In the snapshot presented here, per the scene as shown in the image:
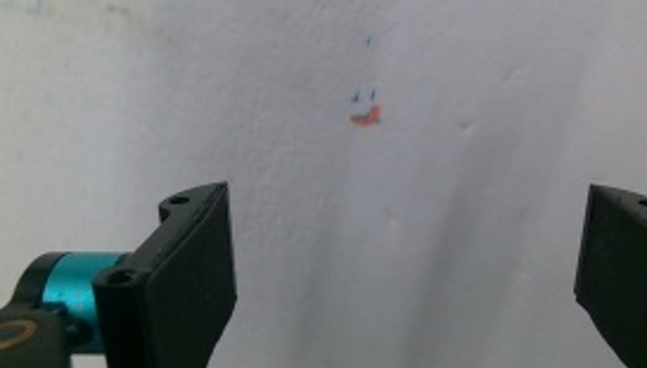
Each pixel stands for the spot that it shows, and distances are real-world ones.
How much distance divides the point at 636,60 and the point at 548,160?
35 millimetres

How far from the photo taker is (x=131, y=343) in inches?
2.72

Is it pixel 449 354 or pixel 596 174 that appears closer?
pixel 596 174

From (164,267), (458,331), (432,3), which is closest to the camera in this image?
(164,267)

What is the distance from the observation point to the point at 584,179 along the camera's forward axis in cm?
14.6

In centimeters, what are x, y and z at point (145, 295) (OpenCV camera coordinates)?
(-2.3, 1.5, 6.8)

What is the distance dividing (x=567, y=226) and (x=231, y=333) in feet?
0.381

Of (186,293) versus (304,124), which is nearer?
(186,293)

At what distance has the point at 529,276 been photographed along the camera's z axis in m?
0.156

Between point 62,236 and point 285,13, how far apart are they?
108mm

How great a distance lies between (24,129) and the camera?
173 mm

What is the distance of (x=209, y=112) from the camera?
16.0 cm

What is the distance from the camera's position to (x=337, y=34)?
0.484ft

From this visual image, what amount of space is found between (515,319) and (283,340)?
7.8cm

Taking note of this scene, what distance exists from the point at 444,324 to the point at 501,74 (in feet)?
0.263

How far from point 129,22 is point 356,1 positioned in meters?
0.069

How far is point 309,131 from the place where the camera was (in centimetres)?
15.6

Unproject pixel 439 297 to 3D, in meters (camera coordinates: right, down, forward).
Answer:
(0.037, 0.037, 0.163)

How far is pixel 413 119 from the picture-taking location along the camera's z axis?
150 mm

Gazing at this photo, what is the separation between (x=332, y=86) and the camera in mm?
152

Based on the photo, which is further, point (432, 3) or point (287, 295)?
point (287, 295)

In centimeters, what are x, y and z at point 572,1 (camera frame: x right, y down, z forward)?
(6.7, -4.9, 13.4)

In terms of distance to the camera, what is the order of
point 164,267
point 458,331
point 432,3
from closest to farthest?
1. point 164,267
2. point 432,3
3. point 458,331
